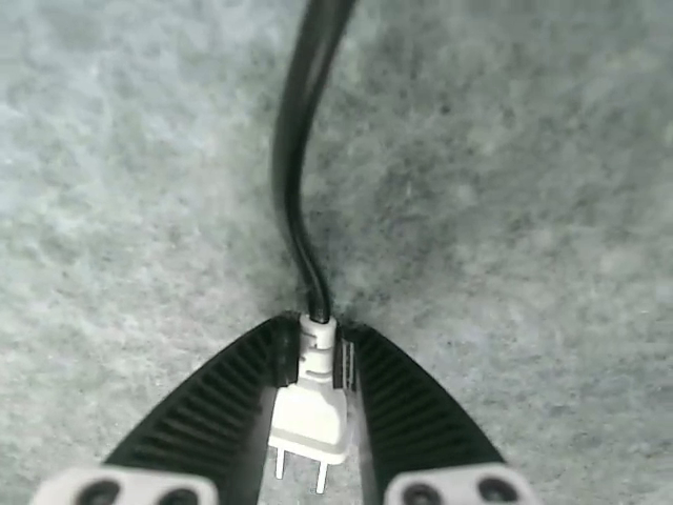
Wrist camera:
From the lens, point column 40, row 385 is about 130 mm away.
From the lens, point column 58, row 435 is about 144 mm away.
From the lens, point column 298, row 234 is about 97 mm away.
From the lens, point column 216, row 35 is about 76 mm away.
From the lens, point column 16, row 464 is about 155 mm away.
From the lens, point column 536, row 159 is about 89 mm away.
